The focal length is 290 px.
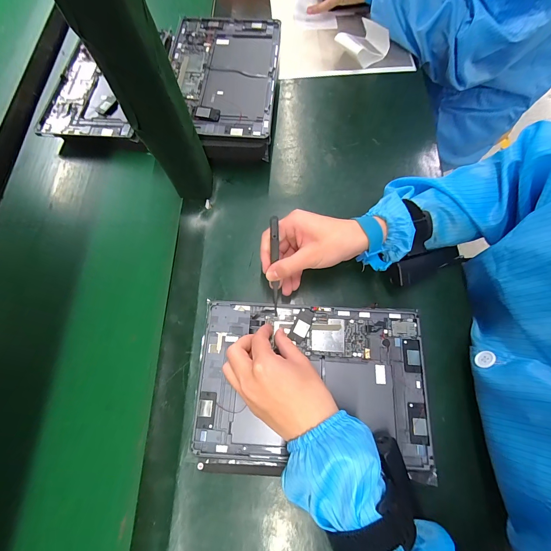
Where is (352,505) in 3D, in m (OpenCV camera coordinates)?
(0.057, 0.171, 0.213)

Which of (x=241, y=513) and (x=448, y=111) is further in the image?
(x=448, y=111)

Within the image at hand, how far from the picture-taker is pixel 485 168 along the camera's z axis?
346mm

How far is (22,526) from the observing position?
0.327 metres

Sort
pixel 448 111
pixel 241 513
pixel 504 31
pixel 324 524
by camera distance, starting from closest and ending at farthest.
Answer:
pixel 324 524, pixel 241 513, pixel 504 31, pixel 448 111

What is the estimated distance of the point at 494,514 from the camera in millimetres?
314

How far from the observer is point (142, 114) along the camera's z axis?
274 mm

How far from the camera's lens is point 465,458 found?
1.131 feet

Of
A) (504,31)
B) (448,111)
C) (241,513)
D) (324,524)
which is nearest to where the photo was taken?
(324,524)

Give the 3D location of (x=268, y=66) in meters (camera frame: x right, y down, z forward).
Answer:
(-0.011, -0.317, 0.437)

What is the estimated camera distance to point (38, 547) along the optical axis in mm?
317

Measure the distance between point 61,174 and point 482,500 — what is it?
731mm

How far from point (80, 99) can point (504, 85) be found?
2.750 feet

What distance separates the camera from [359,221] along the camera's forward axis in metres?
0.333

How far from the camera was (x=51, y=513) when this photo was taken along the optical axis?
32.6 centimetres

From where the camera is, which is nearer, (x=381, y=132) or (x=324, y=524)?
(x=324, y=524)

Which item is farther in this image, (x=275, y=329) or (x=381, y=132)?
(x=381, y=132)

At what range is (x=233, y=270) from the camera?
1.281 ft

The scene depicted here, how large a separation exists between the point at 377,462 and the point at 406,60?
0.633 metres

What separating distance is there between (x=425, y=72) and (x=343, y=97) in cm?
17.4

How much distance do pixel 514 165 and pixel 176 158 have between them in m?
0.374

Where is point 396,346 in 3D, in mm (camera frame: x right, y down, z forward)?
(143, 83, 339)

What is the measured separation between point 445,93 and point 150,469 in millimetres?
870
